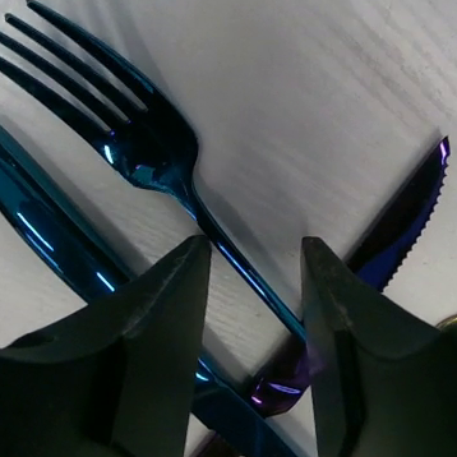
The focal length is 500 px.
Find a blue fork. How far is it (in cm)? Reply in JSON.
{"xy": [148, 142], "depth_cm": 12.8}
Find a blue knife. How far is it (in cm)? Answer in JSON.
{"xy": [41, 212], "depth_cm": 13.3}
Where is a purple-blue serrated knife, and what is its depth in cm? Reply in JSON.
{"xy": [280, 384], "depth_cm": 18.0}
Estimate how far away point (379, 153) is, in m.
0.140
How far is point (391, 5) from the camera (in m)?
0.120
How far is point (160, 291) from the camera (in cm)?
9.7
